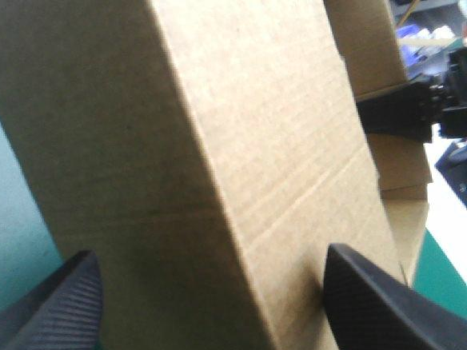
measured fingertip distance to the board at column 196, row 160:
45 millimeters
